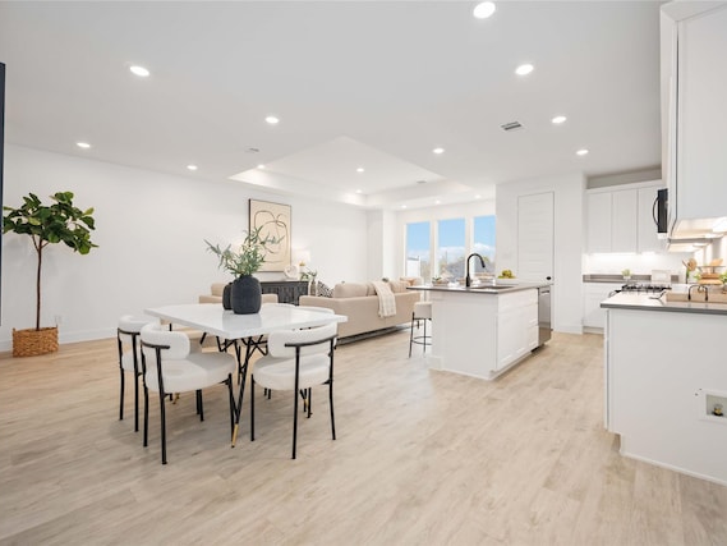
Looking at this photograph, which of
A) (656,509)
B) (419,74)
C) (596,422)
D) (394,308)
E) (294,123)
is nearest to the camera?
(656,509)

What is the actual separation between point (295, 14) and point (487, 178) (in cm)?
501

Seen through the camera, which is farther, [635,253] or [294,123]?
[635,253]

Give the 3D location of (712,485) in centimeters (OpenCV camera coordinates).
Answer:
(181, 110, 174)

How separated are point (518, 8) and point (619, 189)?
194 inches

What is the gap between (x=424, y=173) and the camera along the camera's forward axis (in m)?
7.38

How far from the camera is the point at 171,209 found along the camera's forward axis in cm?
650

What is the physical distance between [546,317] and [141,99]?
209 inches

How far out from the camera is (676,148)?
1816 millimetres

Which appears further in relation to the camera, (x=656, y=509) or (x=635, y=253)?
(x=635, y=253)

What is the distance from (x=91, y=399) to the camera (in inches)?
122

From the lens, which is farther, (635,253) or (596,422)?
(635,253)

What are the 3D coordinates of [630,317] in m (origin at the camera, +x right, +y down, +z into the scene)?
(1.59, 0.27, 2.02)

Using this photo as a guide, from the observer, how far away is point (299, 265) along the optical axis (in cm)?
826

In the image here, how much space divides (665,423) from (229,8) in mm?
3652

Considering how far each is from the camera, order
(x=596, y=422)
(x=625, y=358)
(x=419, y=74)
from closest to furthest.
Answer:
(x=625, y=358)
(x=596, y=422)
(x=419, y=74)

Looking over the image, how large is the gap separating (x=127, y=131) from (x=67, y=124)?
1.98 feet

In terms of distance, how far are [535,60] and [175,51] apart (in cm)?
286

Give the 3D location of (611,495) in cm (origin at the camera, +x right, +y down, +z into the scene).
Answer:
(123, 110, 169)

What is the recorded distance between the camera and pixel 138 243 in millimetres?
6094

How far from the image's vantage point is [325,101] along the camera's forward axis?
359 cm

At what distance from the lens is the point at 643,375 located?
1.97m

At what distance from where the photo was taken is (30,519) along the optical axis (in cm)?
164
